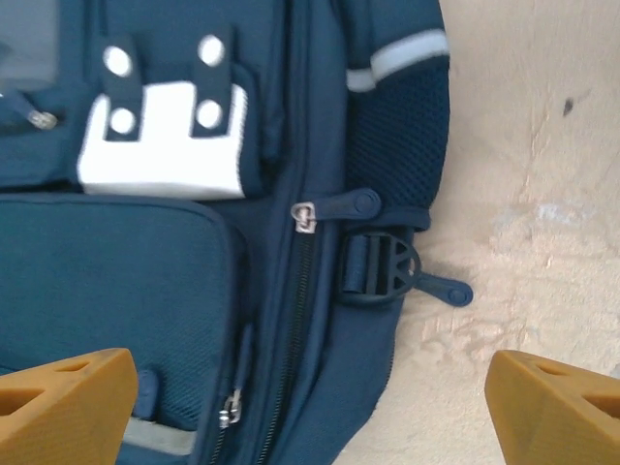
the point at (379, 118) range from camera (millimetres): 181
the point at (355, 173) observed depth (millimetres): 189
the point at (255, 286) camera depth (millimetres): 181
the point at (236, 153) depth (from camera) (millimetres): 186
the point at (321, 294) range from camera (millimetres): 173
camera range to the point at (491, 136) (millimetres): 200
the point at (255, 286) ↔ the point at (321, 294) distance (millimetres): 32
viewer distance to the point at (227, 246) (millimetres): 172
